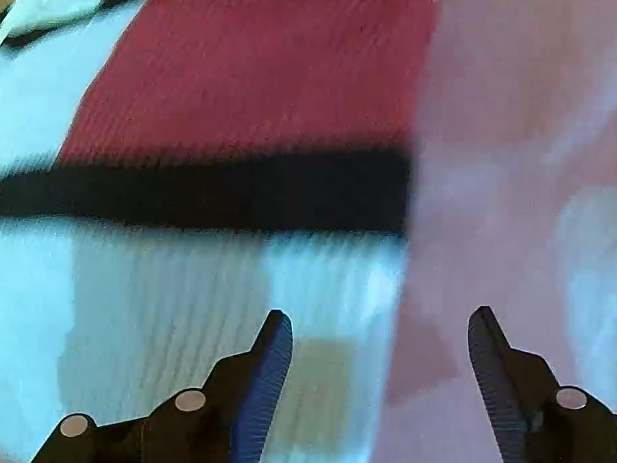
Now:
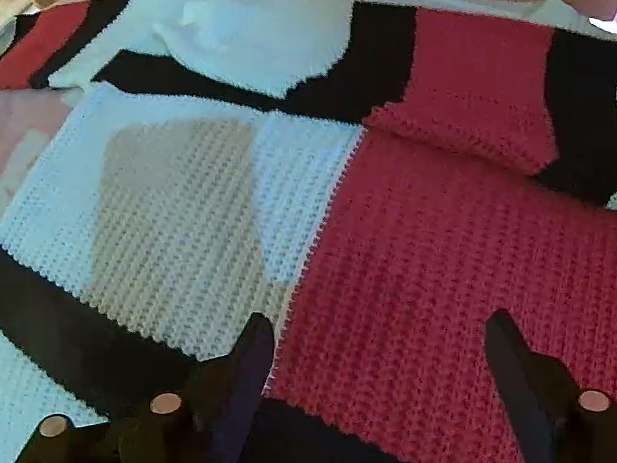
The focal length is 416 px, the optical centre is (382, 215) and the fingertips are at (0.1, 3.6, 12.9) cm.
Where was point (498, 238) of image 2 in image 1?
[244, 17]
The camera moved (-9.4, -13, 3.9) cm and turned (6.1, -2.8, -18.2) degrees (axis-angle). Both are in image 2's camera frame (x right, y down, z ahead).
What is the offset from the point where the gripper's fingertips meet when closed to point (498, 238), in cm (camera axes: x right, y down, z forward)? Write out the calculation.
In image 1: (244, 17)
Lens distortion: too large to triangulate
Estimated depth ≈ 18.9 cm
Right of the camera = (x − centre x) × depth ÷ focal length = (498 − 382) × 18.9 ÷ 416 = 5.3 cm
Down from the camera = (y − centre y) × depth ÷ focal length = (238 − 215) × 18.9 ÷ 416 = 1.0 cm
Offset = (right, down, depth) − fingertips = (5.3, 1.0, 18.9) − (0.1, 3.6, 12.9) = (5.2, -2.6, 6.0) cm
Would closing now pinch that exact spot? no
